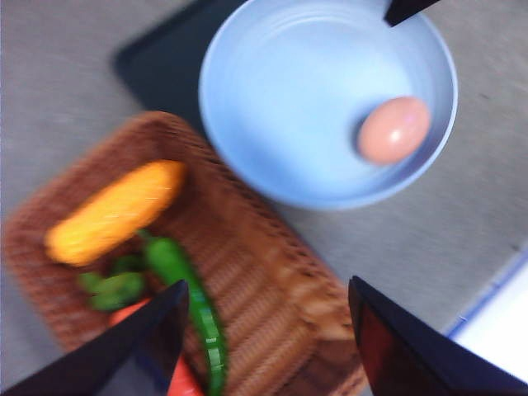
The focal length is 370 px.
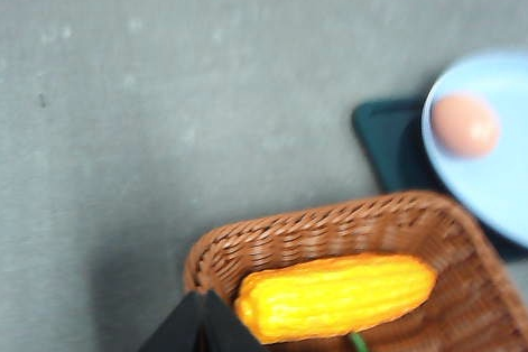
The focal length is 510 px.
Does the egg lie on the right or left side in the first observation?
Right.
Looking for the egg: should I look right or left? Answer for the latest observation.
Right.
